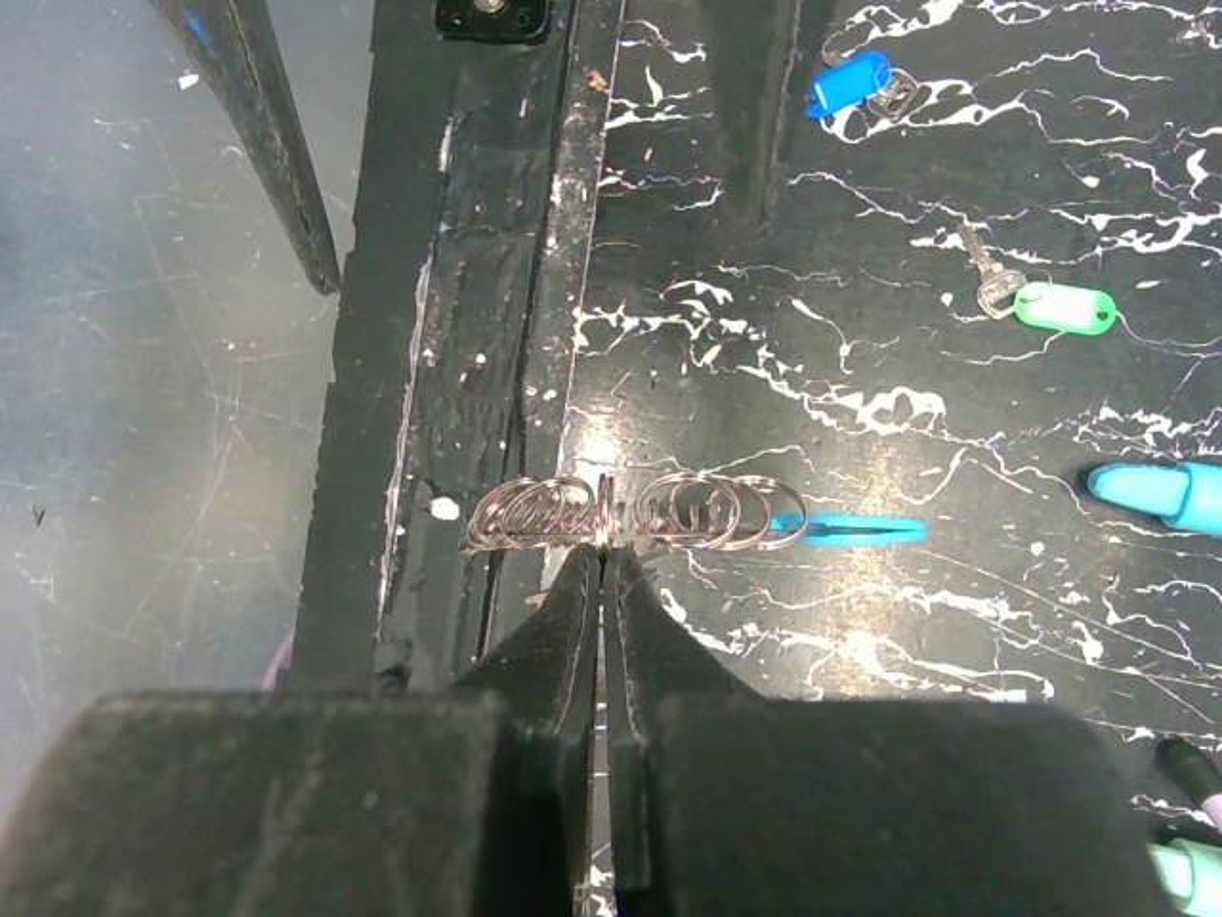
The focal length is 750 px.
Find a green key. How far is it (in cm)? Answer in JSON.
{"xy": [1054, 306], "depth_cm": 37.5}
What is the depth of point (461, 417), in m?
0.445
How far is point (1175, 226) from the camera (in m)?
0.370
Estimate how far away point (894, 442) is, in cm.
39.4
